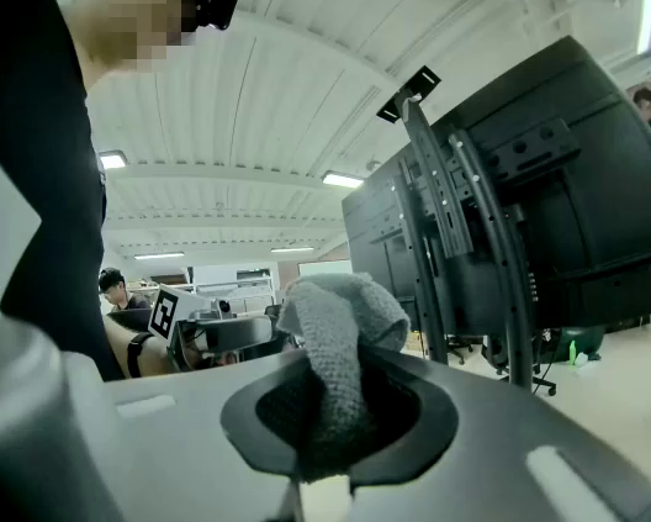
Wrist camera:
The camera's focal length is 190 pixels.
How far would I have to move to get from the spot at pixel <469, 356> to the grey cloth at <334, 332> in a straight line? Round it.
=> 2.8 m.
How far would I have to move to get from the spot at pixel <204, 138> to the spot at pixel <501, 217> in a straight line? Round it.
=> 2.5 m.
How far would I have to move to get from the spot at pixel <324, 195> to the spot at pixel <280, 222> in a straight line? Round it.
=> 1.3 m.
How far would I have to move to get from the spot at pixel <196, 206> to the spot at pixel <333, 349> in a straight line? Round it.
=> 3.7 m.
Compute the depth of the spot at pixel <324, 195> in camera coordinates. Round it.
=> 3.3 m.
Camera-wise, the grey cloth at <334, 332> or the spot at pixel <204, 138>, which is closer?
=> The grey cloth at <334, 332>.
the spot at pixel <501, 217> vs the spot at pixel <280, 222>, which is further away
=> The spot at pixel <280, 222>.
